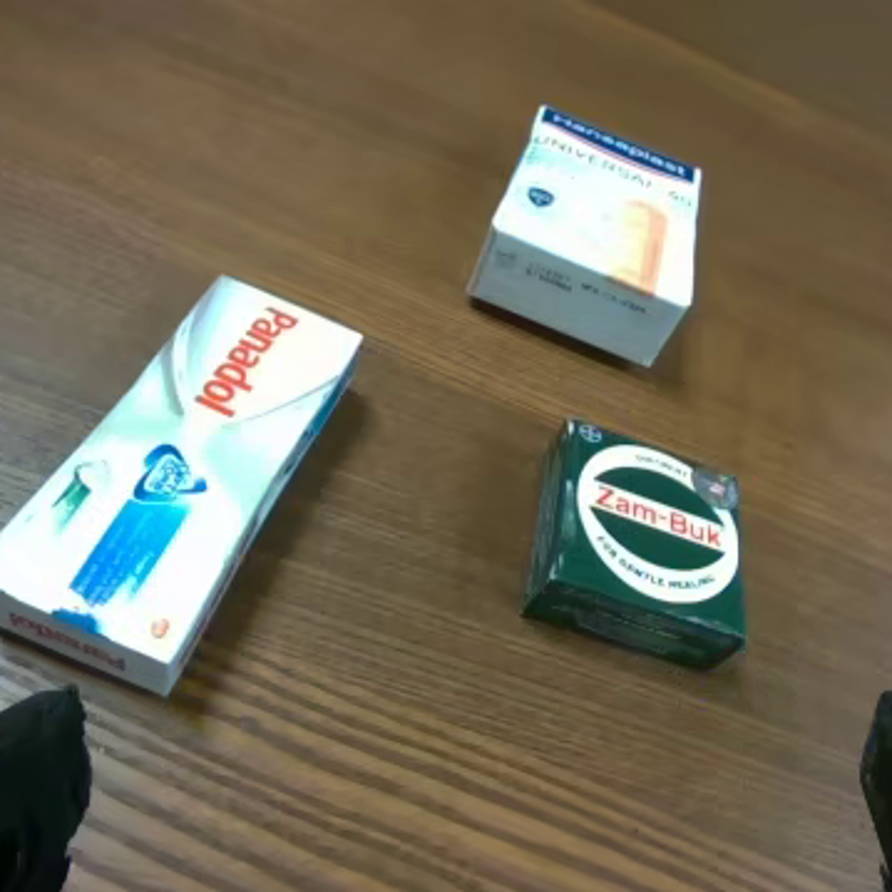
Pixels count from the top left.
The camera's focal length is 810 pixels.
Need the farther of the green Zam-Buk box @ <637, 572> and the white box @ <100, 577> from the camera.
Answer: the green Zam-Buk box
